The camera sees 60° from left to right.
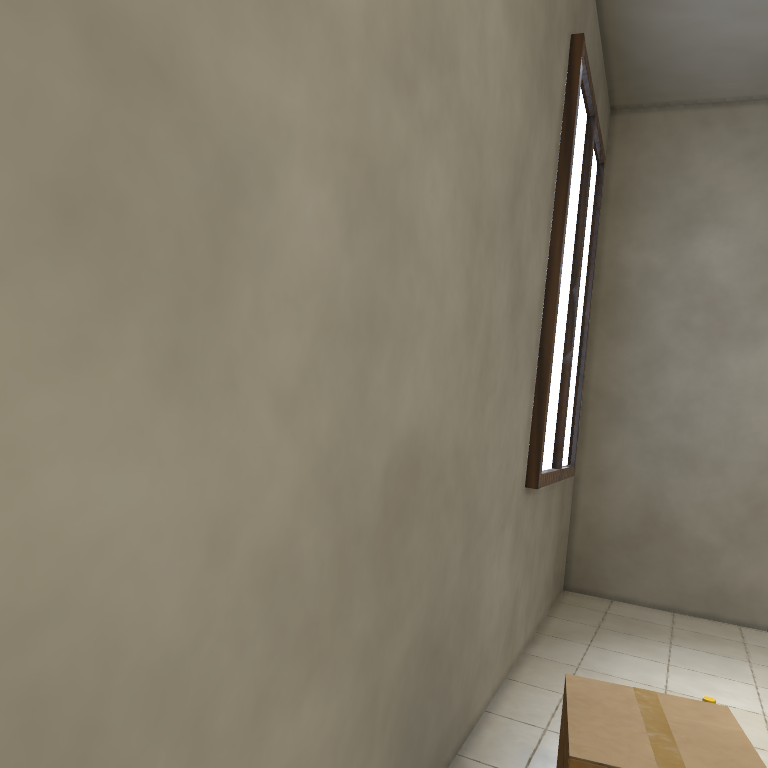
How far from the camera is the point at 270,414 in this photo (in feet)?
2.422

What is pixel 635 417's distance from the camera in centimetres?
353.2

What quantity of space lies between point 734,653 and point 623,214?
2258 millimetres

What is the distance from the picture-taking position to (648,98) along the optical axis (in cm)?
355.5

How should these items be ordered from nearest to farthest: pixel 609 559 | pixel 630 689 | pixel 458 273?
pixel 458 273
pixel 630 689
pixel 609 559

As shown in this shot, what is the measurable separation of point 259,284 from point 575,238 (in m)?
2.334

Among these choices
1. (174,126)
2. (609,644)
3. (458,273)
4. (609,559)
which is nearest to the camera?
(174,126)

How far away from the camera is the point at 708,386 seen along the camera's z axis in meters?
3.410

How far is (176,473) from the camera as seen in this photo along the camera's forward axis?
60.1 cm

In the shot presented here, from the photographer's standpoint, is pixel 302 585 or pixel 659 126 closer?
pixel 302 585

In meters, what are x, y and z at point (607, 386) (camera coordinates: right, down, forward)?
(1.223, 0.014, 3.600)

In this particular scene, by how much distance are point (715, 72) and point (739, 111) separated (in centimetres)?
34.5

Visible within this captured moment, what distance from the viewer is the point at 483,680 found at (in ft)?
6.239

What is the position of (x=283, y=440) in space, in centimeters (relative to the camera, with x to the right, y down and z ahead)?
(-11.7, 6.6, 76.9)

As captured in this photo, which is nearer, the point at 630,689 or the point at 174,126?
the point at 174,126

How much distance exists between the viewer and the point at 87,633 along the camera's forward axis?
52.0 cm

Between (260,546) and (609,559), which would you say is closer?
(260,546)

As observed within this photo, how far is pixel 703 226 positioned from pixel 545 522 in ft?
6.179

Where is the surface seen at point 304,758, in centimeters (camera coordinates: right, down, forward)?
(-10.7, 50.6, 88.9)

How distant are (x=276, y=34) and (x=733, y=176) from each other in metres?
3.457

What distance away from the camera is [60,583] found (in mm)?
492

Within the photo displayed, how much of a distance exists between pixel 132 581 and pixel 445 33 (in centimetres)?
103.2

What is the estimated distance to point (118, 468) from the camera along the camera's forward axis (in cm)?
53.6
